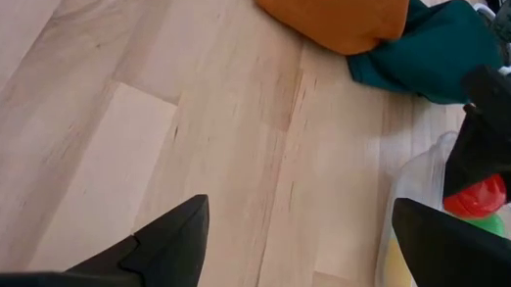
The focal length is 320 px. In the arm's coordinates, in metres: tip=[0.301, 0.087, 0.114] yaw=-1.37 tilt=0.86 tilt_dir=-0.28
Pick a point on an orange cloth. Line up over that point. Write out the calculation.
Orange cloth: at (347, 11)
Spot straight below the gripper: (197, 246)
Gap right in the picture ≈ 0.104 m
Gap up in the picture ≈ 0.209 m
Picture right, in the arm's axes = (cos(yaw), sin(yaw)) = (cos(-1.37), sin(-1.37)) = (0.199, -0.980)
Picture up, in the arm's axes = (-sin(yaw), cos(yaw)) = (0.980, 0.199)
Move = gap right * picture right + gap up * picture up = 0.104 * (0.199, -0.980) + 0.209 * (0.980, 0.199) = (0.226, -0.060) m
Target = tip + move = (0.301, 0.087) + (0.226, -0.060) = (0.527, 0.027) m
Length of the move = sqrt(0.226^2 + (-0.060)^2) = 0.234 m
Lined up before the move (within 0.02 m)? 0.234 >= 0.02, so no
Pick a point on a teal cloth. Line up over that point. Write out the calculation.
Teal cloth: at (421, 64)
Spot straight below the gripper: (197, 246)
Gap right in the picture ≈ 0.208 m
Gap up in the picture ≈ 0.193 m
Picture right, in the arm's axes = (cos(yaw), sin(yaw)) = (cos(-1.37), sin(-1.37)) = (0.199, -0.980)
Picture up, in the arm's axes = (-sin(yaw), cos(yaw)) = (0.980, 0.199)
Move = gap right * picture right + gap up * picture up = 0.208 * (0.199, -0.980) + 0.193 * (0.980, 0.199) = (0.231, -0.165) m
Target = tip + move = (0.301, 0.087) + (0.231, -0.165) = (0.532, -0.078) m
Length of the move = sqrt(0.231^2 + (-0.165)^2) = 0.284 m
Lined up before the move (within 0.02 m)? 0.284 >= 0.02, so no
